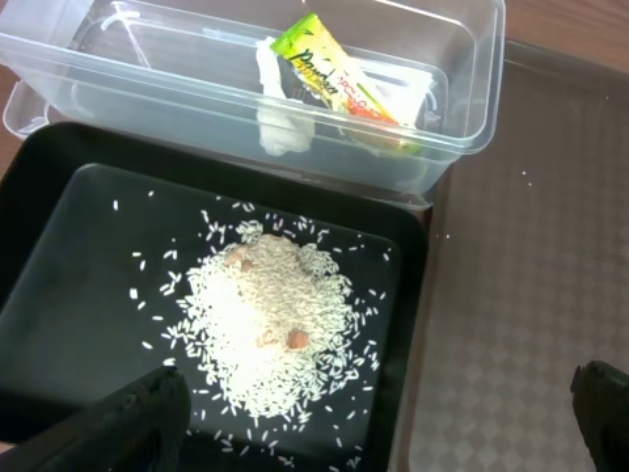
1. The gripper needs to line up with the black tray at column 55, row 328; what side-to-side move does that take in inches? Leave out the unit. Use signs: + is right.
-8.2
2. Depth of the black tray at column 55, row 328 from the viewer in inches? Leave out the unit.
10.7
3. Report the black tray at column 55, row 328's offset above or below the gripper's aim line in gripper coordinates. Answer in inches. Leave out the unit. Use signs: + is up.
-4.0
